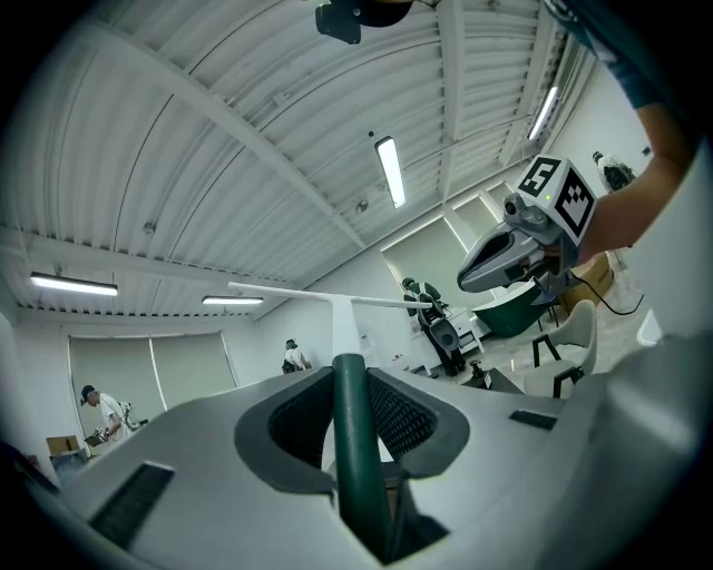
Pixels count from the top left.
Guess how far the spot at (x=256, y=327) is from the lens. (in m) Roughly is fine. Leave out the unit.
4.9
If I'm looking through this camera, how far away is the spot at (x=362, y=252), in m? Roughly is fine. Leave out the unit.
4.0
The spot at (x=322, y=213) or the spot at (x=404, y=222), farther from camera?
spot at (x=404, y=222)
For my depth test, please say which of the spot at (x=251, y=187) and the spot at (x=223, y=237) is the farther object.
spot at (x=223, y=237)
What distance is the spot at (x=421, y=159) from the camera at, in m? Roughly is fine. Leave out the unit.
1.9
